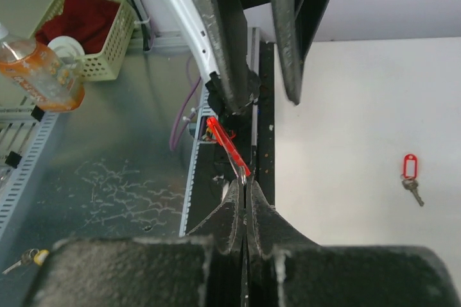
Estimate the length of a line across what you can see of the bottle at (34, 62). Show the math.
Actual size ~ 9.7 cm
Opposite edges: (15, 84), (48, 47)
Size in pixels = sqrt((48 - 15)**2 + (84 - 47)**2) = 50 px
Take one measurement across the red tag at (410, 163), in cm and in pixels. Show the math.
Actual size ~ 4.5 cm
Opposite edges: (409, 177), (411, 153)
Size in pixels = sqrt((411 - 409)**2 + (177 - 153)**2) = 24 px
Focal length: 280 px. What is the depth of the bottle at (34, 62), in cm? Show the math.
Depth = focal length * actual size / size in pixels = 280 * 9.7 / 50 = 54.3 cm
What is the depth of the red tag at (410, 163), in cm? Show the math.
Depth = focal length * actual size / size in pixels = 280 * 4.5 / 24 = 52.5 cm
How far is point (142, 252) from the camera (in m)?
0.033
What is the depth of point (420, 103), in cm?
57.3
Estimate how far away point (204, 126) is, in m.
0.586
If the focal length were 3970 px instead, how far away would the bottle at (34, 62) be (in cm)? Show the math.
Depth = focal length * actual size / size in pixels = 3970 * 9.7 / 50 = 770.2 cm
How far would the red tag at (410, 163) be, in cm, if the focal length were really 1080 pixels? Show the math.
Depth = focal length * actual size / size in pixels = 1080 * 4.5 / 24 = 202.5 cm
